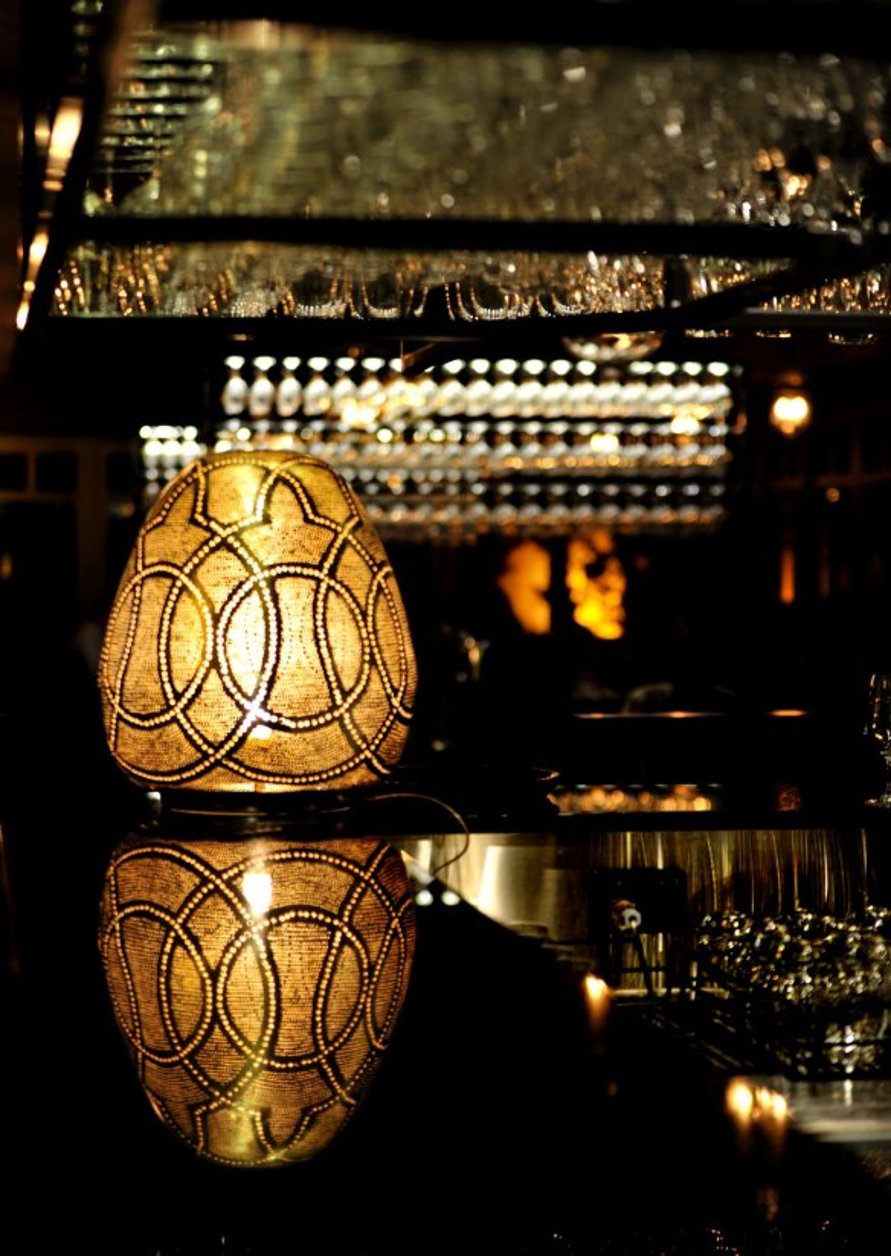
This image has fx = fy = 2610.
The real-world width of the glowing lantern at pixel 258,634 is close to 26.1 cm.
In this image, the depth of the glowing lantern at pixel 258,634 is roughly 219.1 cm.
